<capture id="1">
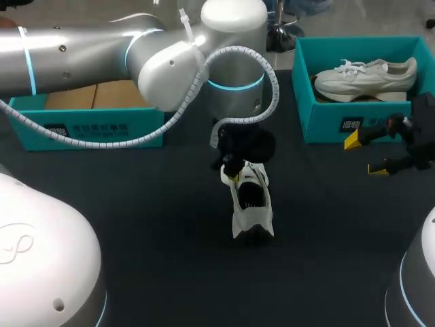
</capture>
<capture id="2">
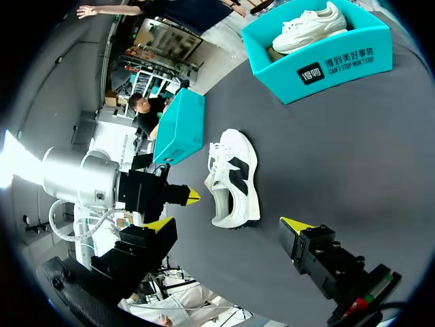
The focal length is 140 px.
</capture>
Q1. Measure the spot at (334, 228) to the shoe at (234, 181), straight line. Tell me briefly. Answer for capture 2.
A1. Straight line: 25.8 cm.

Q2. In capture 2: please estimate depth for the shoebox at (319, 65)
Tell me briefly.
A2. 19.2 cm, roughly.

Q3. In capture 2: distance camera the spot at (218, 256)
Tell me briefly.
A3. About 45.6 cm.

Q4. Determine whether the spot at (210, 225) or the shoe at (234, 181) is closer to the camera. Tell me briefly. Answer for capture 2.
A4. The shoe at (234, 181) is nearer the lens.

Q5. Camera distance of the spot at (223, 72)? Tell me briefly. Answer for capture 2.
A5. 207.6 cm from the camera.

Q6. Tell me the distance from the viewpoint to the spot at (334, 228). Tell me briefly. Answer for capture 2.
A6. Roughly 21.5 cm from the viewpoint.

